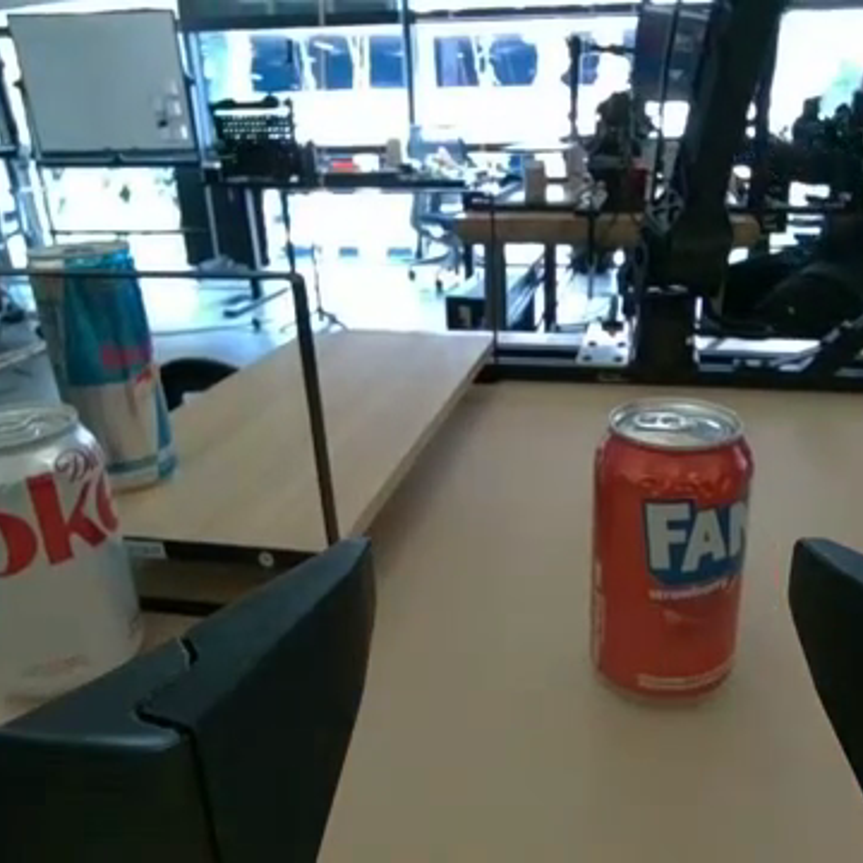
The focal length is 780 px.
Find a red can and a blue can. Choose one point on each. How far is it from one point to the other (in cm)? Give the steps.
Red can: pixel (674, 454), depth ≈ 30.0 cm
Blue can: pixel (92, 315), depth ≈ 39.5 cm
Difference across the image ≈ 28.7 cm
Depth difference = 39.5 - 30.0 = 9.5 cm
Straight-line distance = √(difference across the image² + depth difference²) = √(28.7² + 9.5²) = 30.2 cm
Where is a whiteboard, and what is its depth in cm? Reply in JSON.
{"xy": [104, 75], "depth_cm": 382.9}
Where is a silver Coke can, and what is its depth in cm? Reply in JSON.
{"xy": [17, 463], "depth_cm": 30.9}
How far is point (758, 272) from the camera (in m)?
2.031
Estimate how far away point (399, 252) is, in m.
3.787
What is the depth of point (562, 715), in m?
0.335
